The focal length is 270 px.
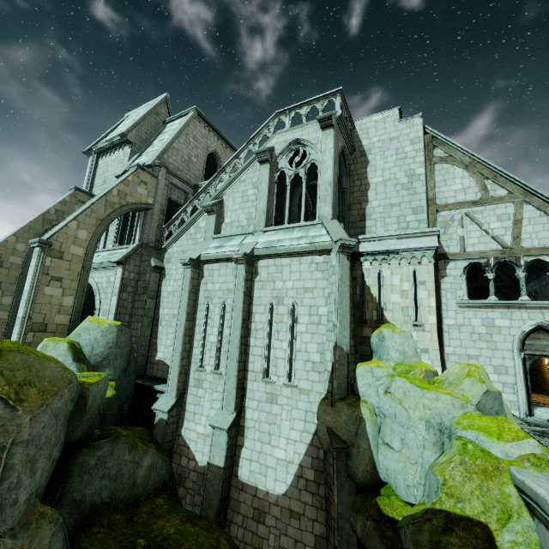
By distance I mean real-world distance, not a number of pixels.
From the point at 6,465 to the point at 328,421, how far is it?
7765 millimetres

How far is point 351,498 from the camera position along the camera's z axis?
805 cm

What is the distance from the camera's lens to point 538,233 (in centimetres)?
1083

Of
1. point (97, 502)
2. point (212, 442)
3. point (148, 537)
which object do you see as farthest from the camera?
point (212, 442)

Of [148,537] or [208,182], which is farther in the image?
[208,182]

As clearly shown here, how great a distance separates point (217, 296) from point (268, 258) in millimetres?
3067

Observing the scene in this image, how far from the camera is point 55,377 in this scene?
7.18 m

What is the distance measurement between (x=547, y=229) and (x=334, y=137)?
9.20 meters

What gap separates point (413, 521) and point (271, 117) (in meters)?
16.1

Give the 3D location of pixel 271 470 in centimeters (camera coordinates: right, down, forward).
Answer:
(-10, 677, 948)

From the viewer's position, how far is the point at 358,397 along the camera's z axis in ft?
28.8

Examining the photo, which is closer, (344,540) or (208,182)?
(344,540)

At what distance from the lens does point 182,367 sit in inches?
480

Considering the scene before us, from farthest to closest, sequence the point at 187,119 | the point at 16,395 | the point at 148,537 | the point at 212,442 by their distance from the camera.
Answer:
the point at 187,119, the point at 212,442, the point at 148,537, the point at 16,395

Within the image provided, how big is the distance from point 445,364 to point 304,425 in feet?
21.3

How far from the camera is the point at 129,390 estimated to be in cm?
1317

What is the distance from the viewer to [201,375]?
1207 centimetres

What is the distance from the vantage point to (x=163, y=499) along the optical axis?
9.39 metres

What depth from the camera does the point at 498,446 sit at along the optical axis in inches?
214

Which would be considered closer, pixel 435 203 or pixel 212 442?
pixel 212 442

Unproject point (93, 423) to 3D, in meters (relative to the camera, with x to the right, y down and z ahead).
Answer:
(-5.90, 4.87, 8.98)

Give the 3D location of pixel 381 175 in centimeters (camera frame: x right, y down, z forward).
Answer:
(536, -498, 1379)

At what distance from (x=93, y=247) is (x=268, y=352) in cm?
1038
